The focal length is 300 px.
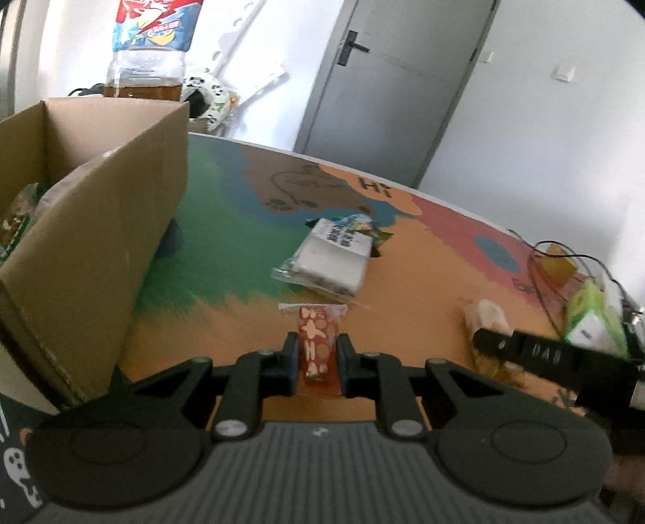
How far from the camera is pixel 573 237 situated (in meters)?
0.72

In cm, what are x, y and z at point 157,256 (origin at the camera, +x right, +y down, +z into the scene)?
(-12.0, -0.9, 19.8)

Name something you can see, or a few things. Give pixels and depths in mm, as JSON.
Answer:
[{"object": "small red snack packet", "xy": [316, 346], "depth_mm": 132}, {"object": "colourful table", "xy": [242, 242], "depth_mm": 242}]

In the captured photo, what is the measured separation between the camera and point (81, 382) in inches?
3.04

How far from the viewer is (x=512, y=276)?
0.37 m

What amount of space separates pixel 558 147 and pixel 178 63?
3.961 ft

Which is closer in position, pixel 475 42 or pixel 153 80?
pixel 153 80

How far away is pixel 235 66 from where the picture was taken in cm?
139.4

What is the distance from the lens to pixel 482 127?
1275 mm

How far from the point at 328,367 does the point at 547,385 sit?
0.832ft

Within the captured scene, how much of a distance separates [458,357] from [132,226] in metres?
0.24

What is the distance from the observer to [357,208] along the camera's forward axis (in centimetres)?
35.7

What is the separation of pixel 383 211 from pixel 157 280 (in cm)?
28.4

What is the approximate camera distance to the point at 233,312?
186 millimetres

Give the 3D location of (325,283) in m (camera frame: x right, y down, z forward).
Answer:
(0.004, 0.010, 0.210)

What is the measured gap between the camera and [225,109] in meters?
1.31

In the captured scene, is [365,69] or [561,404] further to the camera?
[365,69]

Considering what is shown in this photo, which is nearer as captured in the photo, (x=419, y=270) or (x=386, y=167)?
(x=419, y=270)
